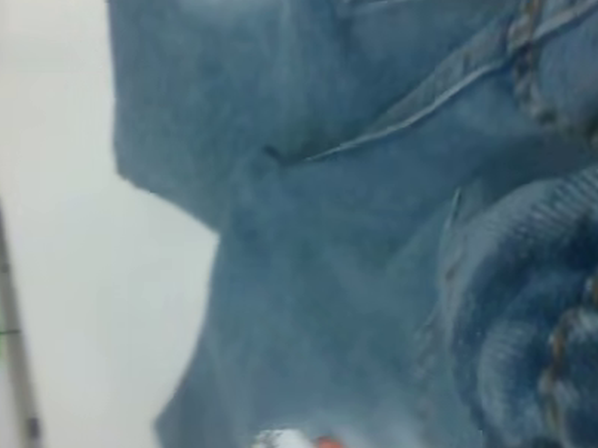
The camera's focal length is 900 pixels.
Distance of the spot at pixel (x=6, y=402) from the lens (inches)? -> 73.1 in
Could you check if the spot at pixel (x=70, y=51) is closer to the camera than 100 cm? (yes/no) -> yes
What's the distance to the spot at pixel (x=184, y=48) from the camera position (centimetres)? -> 46.2 cm
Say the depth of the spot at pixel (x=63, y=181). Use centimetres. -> 74.2 cm
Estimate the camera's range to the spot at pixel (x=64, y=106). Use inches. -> 28.1 in
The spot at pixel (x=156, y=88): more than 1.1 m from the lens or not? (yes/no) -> no
